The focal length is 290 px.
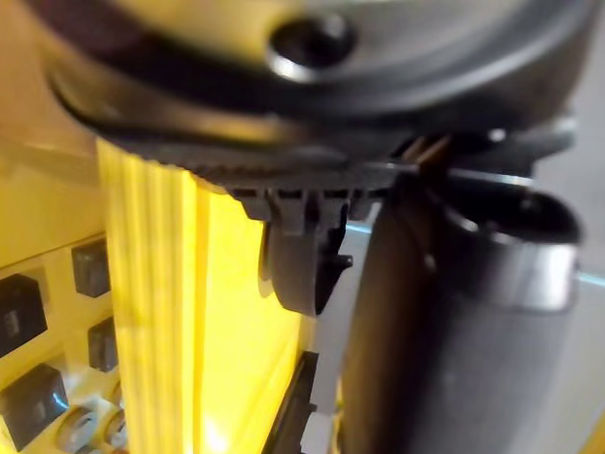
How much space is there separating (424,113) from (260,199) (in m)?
0.066

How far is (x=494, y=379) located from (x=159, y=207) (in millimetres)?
123

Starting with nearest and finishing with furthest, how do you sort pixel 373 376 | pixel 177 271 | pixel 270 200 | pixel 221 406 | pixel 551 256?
pixel 551 256
pixel 373 376
pixel 270 200
pixel 177 271
pixel 221 406

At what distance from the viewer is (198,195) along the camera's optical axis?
4.89 inches

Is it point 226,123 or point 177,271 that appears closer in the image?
point 226,123

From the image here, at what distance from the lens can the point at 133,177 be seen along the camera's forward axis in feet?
0.392

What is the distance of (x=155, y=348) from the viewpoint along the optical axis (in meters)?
0.156

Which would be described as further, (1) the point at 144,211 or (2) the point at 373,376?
(1) the point at 144,211

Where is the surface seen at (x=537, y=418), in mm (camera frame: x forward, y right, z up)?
(47, 41, -33)

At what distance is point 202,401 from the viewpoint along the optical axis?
175 millimetres

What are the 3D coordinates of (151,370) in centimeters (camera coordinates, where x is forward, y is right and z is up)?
(16.3, -8.5, -8.2)

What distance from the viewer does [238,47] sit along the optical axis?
0.044 meters

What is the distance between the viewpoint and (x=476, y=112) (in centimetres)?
4.6

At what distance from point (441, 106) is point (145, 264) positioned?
0.446 ft

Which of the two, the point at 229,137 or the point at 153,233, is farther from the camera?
the point at 153,233

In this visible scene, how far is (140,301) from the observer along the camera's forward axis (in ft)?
0.479

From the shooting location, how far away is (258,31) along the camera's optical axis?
0.043 m

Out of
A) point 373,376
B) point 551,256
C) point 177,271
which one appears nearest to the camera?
point 551,256

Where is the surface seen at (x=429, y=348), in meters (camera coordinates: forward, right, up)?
(0.048, 0.022, -0.021)

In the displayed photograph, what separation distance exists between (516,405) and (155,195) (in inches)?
5.05

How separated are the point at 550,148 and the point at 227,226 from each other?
12.8cm

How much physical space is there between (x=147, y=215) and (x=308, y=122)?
102 millimetres

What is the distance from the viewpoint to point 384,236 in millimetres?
62
